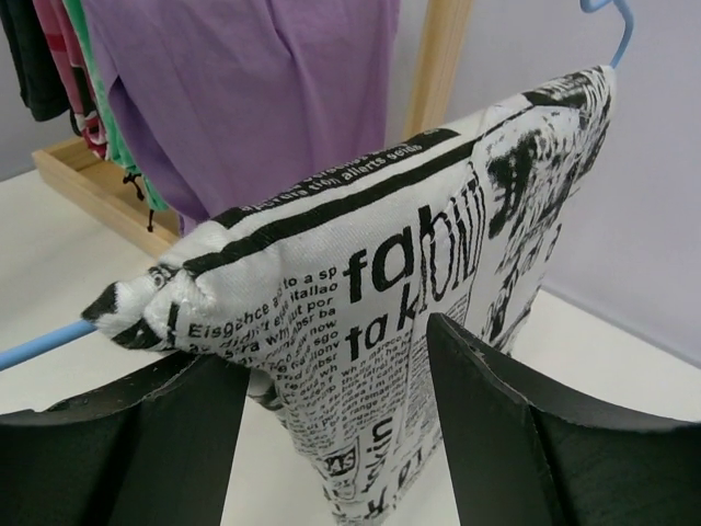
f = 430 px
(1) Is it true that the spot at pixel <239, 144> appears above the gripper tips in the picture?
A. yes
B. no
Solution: A. yes
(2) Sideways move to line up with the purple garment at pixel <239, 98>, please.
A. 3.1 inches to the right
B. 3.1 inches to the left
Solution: B. 3.1 inches to the left
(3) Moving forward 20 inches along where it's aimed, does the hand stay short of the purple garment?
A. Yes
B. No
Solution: B. No
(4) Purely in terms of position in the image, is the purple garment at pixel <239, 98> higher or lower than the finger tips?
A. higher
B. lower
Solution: A. higher
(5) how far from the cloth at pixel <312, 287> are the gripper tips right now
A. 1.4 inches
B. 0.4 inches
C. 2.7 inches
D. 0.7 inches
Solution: A. 1.4 inches
